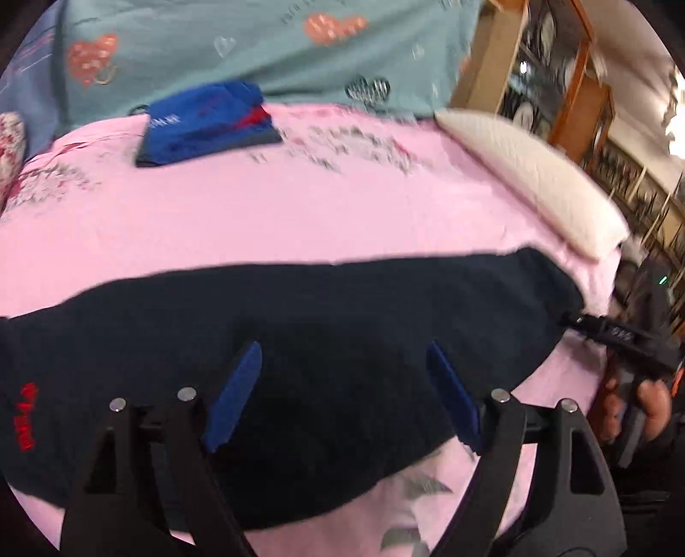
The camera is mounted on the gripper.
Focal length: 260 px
### Can you tell if the white pillow seen at (535, 180) is more than 30 cm away from the camera? Yes or no?
Yes

### Find the depth of the folded blue garment seen at (206, 124). In cm, please. Round it. Leave out the unit.
31

### depth check: the pink bedspread seen at (300, 214) beyond the surface at (485, 119)? Yes or no?
No

### How far away from the viewer does the surface at (266, 184) sit? In cm, please. Round it. Leave out the unit.
32

### Tell me which of the surface at (222, 168) and the surface at (154, 318) sits nearer to the lens.
surface at (154, 318)

### What distance separates the surface at (353, 166) from the camera? In cm, please. Round it. Leave out the unit.
41

### Tell me how far into the scene the surface at (232, 128) sits, measured from the camera. In cm, please. Round it. Leave out the unit.
34

### how far between the surface at (154, 318) and the pink bedspread seen at (300, 214)
In cm, please. Round it. Leave out the unit.
19

